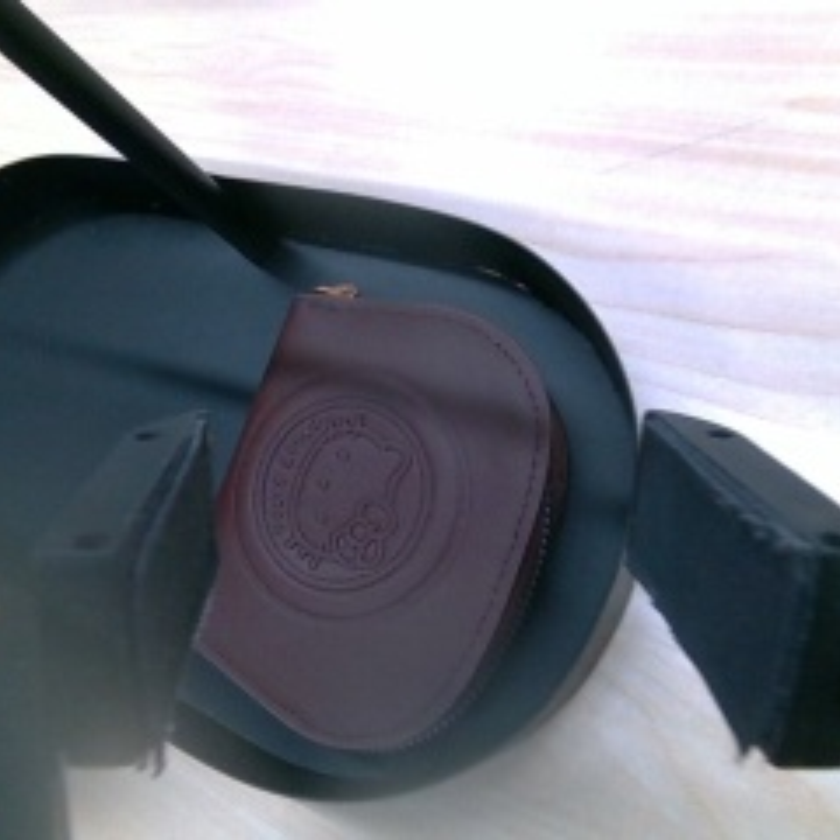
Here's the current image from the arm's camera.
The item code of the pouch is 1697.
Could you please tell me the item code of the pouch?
It is 1697.
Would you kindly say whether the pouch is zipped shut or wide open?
It looks zipped shut.
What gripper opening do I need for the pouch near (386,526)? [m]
~0.082 metres
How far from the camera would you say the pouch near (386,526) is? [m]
~0.181 metres
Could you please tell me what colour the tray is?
The tray is black or a very dark blue-grey.
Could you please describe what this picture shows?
A dark reddish-brown zip pouch with an embossed cartoon cat face lies in a dark, rounded tray on a pale wood-grain surface, with two dark gripper fingers on either side of it.
